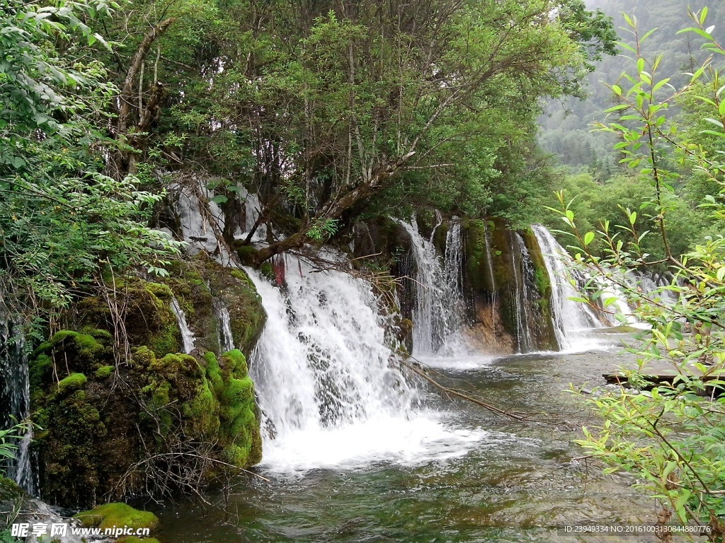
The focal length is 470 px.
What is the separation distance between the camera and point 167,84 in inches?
390

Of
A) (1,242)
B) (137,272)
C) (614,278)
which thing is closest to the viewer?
(614,278)

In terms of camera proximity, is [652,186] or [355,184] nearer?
[652,186]

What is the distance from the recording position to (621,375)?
2.98 meters

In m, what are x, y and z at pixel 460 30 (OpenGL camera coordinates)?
(1.91, 4.70, -9.23)

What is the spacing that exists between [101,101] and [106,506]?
3799mm

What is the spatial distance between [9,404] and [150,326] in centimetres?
162

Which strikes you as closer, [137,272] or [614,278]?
[614,278]

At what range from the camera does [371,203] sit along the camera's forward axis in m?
12.2

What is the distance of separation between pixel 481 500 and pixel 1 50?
560 cm

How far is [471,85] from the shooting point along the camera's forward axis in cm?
972

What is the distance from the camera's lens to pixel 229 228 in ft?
33.4

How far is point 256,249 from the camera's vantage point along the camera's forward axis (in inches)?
406

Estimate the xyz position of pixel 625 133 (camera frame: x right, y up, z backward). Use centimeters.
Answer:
(128, 67, -230)

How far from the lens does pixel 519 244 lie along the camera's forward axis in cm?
1645

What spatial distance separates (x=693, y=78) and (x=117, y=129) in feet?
25.0

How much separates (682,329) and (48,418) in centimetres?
554

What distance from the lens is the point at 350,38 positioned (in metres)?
9.34

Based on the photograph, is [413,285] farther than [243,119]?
Yes

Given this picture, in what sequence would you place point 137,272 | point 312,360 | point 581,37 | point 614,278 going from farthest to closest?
point 581,37
point 312,360
point 137,272
point 614,278

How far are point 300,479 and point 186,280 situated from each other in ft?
10.8

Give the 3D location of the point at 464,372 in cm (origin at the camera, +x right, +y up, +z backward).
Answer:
(265, -262, -1229)

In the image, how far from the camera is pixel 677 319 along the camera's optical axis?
93.9 inches
